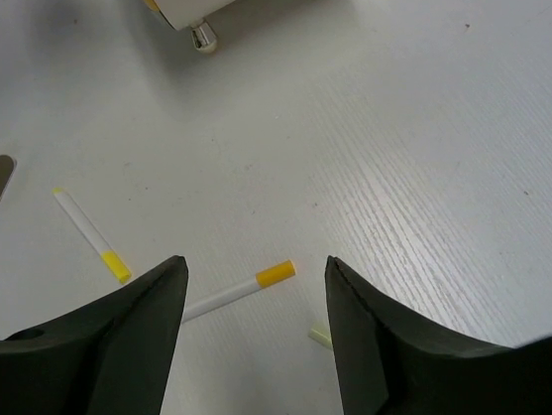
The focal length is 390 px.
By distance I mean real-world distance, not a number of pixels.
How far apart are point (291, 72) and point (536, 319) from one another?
28.1cm

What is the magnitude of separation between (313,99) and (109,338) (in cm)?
30.7

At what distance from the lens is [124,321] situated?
88 millimetres

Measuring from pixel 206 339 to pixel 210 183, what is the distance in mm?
135

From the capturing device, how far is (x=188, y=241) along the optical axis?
34.2 centimetres

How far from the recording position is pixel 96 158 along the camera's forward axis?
0.387 metres

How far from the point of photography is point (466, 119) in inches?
12.51

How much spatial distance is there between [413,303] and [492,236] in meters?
0.077

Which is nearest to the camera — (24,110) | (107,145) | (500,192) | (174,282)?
(174,282)

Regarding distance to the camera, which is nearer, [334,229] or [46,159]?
[334,229]

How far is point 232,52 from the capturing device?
0.385 meters

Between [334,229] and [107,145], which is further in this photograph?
[107,145]

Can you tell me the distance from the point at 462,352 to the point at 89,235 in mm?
367

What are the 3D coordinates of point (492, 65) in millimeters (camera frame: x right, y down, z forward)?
(179, -118, 325)

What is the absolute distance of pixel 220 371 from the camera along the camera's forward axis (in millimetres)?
305

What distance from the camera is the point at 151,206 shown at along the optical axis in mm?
359

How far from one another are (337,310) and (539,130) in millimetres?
272

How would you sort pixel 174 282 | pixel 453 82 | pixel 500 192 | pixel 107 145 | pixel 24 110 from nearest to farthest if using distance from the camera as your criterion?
pixel 174 282
pixel 500 192
pixel 453 82
pixel 107 145
pixel 24 110

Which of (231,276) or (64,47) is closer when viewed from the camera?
(231,276)

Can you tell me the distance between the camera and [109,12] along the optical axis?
437mm

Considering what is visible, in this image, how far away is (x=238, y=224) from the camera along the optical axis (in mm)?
336

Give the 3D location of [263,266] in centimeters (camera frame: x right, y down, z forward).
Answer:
(-1.1, 4.9, 32.1)

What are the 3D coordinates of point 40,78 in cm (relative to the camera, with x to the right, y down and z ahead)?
(-26.5, -14.4, 43.4)
